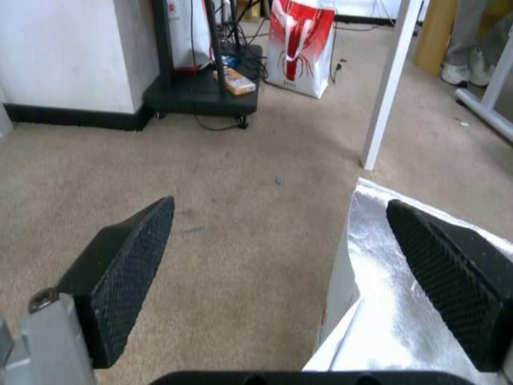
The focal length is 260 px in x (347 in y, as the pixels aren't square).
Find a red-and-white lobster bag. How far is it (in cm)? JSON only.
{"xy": [299, 48], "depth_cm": 114.2}
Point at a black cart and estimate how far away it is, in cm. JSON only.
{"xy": [203, 90], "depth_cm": 99.4}
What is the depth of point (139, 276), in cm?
8.6
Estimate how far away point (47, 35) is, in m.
0.788
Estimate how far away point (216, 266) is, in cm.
55.3
